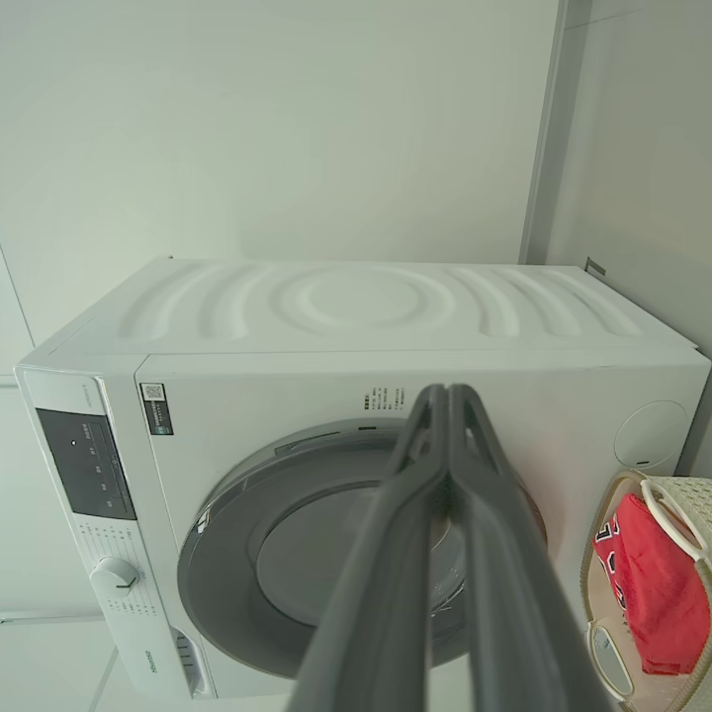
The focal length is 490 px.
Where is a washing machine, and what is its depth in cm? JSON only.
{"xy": [222, 389], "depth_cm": 54.0}
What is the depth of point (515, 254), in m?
1.118
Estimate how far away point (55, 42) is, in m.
0.823
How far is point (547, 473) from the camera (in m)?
0.615
